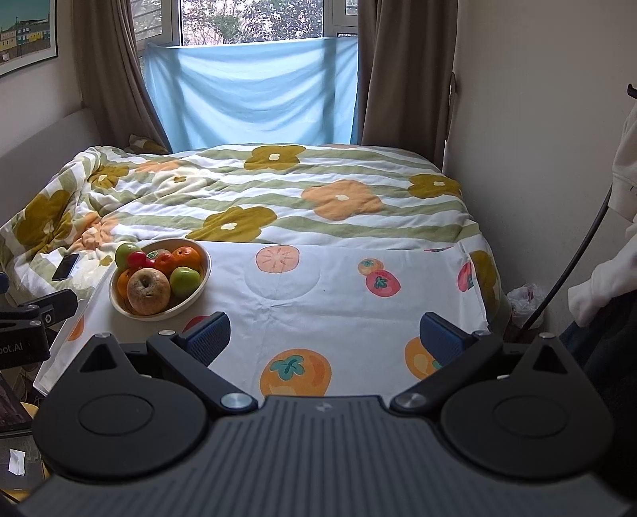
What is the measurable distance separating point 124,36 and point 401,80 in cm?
159.6

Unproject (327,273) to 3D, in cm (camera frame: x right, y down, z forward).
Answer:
(0.9, 5.0, 51.4)

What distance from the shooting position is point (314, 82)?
4.975 feet

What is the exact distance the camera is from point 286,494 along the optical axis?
0.03m

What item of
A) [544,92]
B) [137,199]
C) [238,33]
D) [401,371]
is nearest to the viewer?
[401,371]

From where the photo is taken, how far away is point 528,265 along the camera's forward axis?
844 mm

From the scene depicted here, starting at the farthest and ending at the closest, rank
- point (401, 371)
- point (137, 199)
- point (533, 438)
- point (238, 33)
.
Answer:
point (238, 33) → point (137, 199) → point (401, 371) → point (533, 438)

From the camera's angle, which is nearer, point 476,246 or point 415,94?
point 476,246

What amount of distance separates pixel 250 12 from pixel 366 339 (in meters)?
1.75

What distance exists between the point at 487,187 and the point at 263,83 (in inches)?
51.50

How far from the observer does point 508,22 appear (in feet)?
2.36

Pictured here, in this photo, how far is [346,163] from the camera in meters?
1.28

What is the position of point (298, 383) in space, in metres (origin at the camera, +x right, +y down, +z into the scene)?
(-0.030, 0.179, 0.352)

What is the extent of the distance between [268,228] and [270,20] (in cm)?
128.8

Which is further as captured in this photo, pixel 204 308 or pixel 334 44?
pixel 334 44

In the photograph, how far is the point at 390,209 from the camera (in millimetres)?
1024

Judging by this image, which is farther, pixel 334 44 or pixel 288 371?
pixel 334 44

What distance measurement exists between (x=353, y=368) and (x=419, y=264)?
249 millimetres

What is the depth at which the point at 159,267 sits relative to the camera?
16.86 inches

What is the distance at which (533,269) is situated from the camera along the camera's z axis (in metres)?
0.82

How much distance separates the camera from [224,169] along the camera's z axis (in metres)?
1.28

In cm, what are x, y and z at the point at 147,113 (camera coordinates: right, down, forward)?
(-107.3, -80.5, 146.4)

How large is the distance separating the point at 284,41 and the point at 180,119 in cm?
79.8
